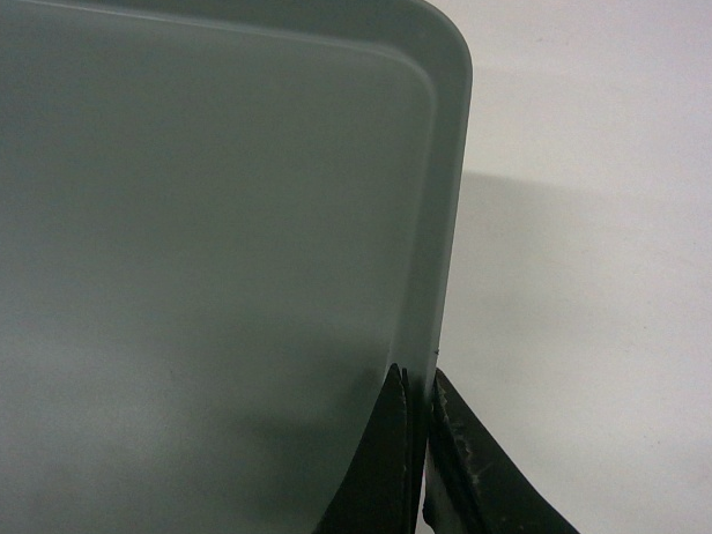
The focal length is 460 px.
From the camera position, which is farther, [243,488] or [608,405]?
[608,405]

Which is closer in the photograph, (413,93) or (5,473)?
(5,473)

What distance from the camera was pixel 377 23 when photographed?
145 millimetres

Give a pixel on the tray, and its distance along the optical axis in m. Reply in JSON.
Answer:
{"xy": [220, 224], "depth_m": 0.130}

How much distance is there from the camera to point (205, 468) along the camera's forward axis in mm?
101

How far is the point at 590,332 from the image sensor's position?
7.59 inches

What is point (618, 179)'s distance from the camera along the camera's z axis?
22.9 cm

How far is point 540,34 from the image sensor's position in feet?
1.000

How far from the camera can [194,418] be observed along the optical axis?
10.6 cm

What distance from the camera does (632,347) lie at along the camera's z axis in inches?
7.48

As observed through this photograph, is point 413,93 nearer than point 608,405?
Yes

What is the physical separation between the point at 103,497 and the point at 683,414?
0.201 m

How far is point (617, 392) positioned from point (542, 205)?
9.1cm

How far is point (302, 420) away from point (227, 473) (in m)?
0.020

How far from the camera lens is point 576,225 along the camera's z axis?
0.699 ft

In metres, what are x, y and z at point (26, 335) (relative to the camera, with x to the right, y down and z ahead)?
(-0.080, 0.017, 0.111)

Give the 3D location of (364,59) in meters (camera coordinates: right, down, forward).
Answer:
(0.003, -0.068, 0.152)

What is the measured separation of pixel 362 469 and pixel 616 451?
0.147 metres
